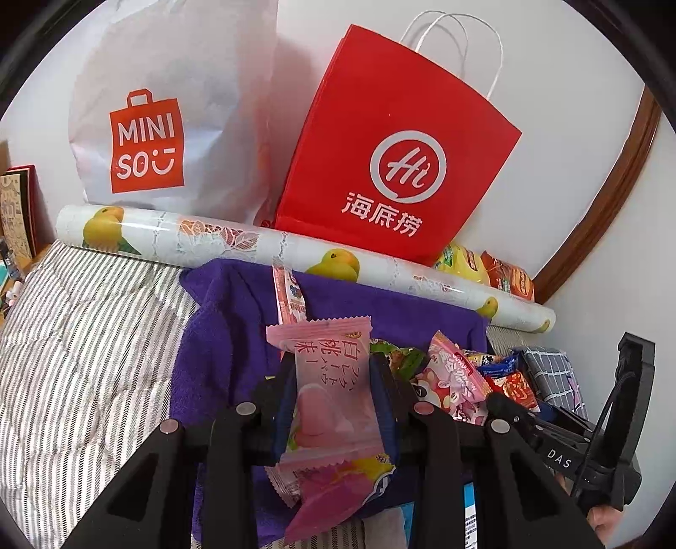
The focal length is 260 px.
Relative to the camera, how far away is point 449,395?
0.19 meters

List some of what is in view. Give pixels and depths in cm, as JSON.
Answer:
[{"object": "pink-and-yellow packet", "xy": [338, 486], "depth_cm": 9.4}, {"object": "pink peach-print snack packet", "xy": [330, 406], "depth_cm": 10.5}, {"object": "white plastic bag", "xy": [169, 105], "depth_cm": 13.9}, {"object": "purple cloth", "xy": [220, 338], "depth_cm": 16.9}]

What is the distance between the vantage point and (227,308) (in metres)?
0.19

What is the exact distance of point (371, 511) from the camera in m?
0.12

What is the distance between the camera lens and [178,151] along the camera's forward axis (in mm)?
174

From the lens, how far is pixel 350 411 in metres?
0.10

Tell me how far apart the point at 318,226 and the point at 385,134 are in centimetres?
12.9

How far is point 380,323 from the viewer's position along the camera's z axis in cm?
28.3

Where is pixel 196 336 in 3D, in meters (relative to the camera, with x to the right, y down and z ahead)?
(-0.092, 0.029, 0.156)

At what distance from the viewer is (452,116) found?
0.20 m

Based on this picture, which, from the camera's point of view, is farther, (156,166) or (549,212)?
(549,212)

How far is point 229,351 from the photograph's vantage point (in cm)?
17.4

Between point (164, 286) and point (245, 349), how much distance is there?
4.28 inches

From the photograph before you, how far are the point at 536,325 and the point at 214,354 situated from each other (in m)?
0.55

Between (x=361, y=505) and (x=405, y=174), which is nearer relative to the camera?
(x=361, y=505)

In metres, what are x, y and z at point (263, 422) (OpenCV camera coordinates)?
(-0.022, 0.041, 0.073)

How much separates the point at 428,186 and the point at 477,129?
9.0cm

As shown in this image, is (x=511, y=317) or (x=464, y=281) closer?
(x=464, y=281)
